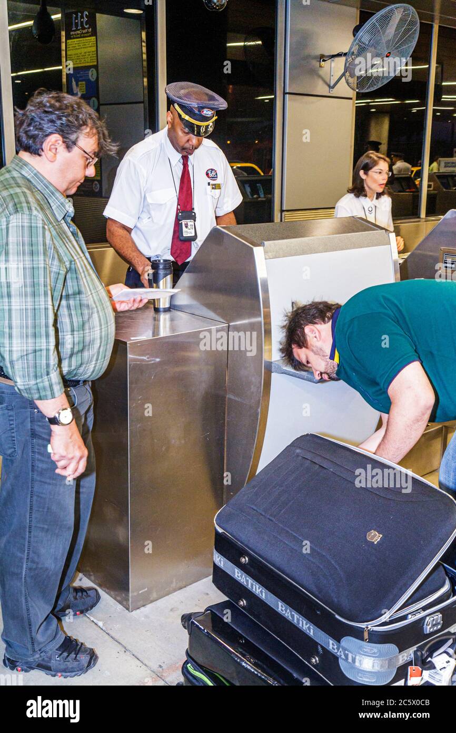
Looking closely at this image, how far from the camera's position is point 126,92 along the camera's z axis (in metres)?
4.19

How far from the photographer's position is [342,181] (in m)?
5.57

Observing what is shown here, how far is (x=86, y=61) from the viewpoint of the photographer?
397 cm

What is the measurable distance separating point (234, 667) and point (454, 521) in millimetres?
573

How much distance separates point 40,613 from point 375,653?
1047 mm

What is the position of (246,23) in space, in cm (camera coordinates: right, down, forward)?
(13, -246, 476)

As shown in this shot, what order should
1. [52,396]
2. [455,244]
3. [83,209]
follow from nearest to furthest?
[52,396]
[455,244]
[83,209]

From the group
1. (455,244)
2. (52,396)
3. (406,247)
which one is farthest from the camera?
(406,247)

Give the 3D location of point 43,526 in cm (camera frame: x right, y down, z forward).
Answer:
(-50, 44, 181)

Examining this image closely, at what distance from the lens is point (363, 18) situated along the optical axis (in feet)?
18.2

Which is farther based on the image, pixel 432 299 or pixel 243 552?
pixel 432 299

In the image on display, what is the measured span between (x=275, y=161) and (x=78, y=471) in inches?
152

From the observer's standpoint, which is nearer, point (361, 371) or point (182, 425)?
point (361, 371)

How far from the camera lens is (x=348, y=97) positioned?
5.44m

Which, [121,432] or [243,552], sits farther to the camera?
[121,432]

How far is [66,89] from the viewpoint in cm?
391

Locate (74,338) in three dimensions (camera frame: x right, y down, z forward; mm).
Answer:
(-398, -72, 1720)

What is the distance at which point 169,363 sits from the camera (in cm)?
209

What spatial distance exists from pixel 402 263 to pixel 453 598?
1.84 metres

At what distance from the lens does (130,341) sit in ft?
6.51

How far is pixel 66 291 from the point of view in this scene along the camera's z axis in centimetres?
170

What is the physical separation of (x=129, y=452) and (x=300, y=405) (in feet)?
1.94

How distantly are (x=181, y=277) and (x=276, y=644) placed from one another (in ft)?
4.44
